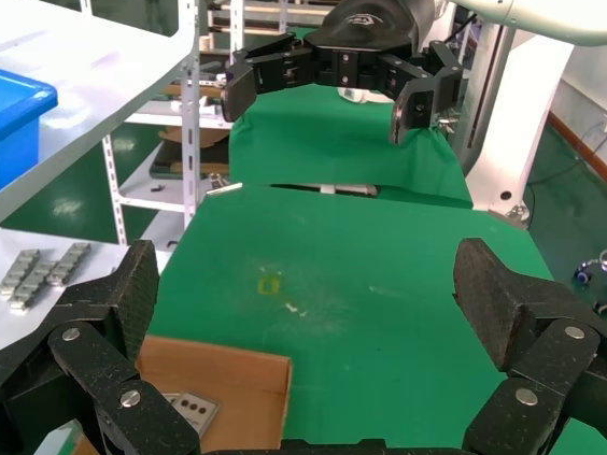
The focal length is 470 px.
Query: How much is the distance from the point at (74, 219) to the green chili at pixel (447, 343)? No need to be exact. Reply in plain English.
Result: I can't find the green chili in this picture.
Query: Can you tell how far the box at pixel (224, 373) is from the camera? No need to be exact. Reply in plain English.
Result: It's about 53 cm away.
